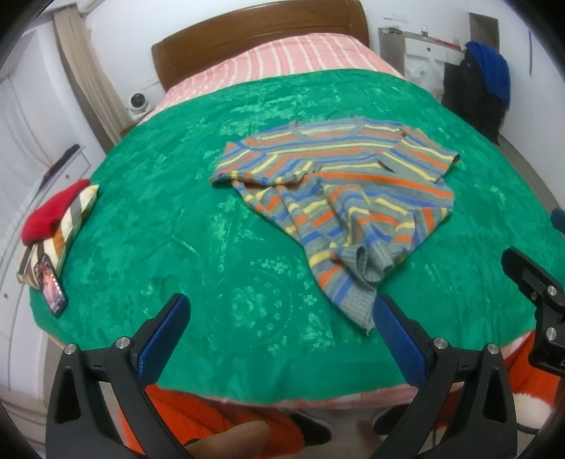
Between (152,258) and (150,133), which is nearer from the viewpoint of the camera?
(152,258)

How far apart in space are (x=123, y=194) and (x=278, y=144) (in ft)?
1.345

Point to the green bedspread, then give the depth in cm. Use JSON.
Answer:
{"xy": [177, 226], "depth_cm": 32.4}

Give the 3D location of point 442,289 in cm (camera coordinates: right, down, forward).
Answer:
(18.3, 6.8, 18.4)

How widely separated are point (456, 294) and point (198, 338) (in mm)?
301

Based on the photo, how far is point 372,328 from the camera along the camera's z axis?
7.06 inches

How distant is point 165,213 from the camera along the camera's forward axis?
1.156 ft

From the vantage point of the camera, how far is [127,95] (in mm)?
1440

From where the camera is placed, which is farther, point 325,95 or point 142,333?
point 325,95

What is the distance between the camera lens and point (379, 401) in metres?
0.140

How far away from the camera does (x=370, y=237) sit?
19.2 cm

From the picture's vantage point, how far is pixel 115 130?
150.3 cm

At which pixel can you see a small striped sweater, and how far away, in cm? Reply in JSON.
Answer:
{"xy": [339, 187], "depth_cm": 26.7}

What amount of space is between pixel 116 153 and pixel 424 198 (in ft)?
3.572

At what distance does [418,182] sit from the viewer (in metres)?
0.273

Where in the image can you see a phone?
(51, 286)

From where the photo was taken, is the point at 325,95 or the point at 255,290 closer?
the point at 255,290

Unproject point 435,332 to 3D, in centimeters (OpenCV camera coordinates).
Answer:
(16.2, 10.8, 16.2)

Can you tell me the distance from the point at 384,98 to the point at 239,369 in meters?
0.722

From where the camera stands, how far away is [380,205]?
0.864 ft
